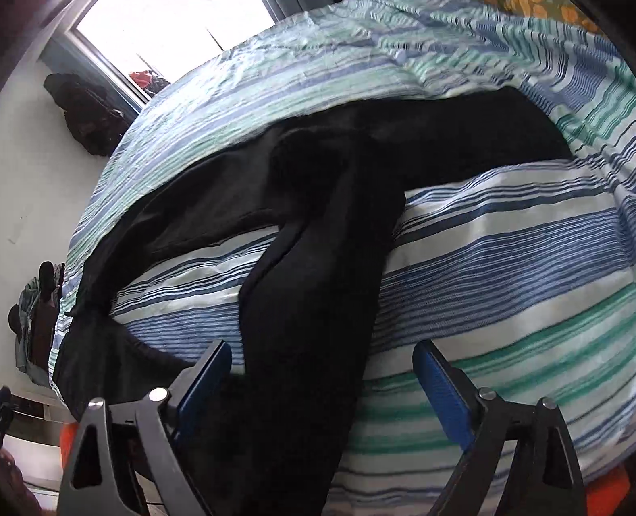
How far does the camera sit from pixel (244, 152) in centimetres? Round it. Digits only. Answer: 31
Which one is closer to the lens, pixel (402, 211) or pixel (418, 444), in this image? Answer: pixel (418, 444)
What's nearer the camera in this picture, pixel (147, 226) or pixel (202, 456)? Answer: pixel (202, 456)
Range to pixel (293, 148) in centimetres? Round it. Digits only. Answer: 18
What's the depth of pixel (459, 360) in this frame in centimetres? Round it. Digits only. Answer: 11
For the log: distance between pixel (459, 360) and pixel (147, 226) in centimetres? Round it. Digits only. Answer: 42
